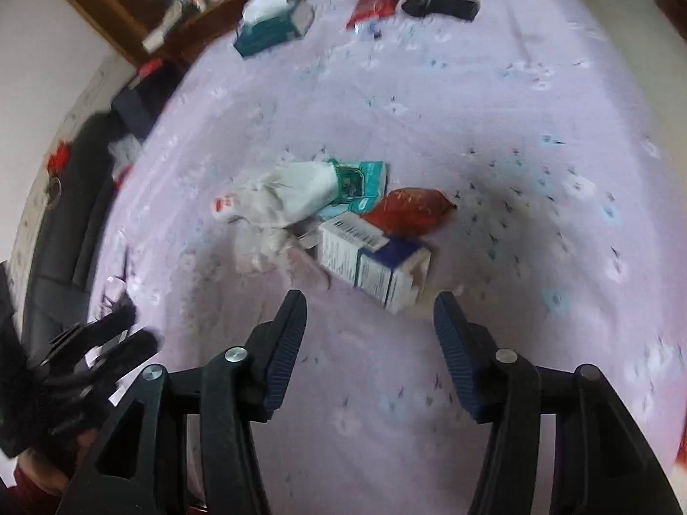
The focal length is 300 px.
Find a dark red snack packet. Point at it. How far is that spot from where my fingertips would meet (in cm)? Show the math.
Where the fingertips would meet: pixel (371, 302), depth: about 12.9 cm
Dark red snack packet: pixel (407, 214), depth: about 18.9 cm
Forward = object depth - fingertip depth = 18.9 - 12.9 = 6.0 cm
Right of the fingertips: about 2.4 cm
Down from the fingertips: about -4.0 cm
Straight-line distance = sqrt(forward^2 + right^2 + down^2) = sqrt(6.0^2 + 2.4^2 + (-4.0)^2) = 7.6 cm
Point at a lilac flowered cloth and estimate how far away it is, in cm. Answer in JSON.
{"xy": [515, 111], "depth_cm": 23.9}
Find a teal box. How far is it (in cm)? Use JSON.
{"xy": [289, 23], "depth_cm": 42.2}
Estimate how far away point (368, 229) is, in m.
0.20
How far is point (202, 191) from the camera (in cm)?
35.5
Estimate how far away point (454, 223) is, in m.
0.22
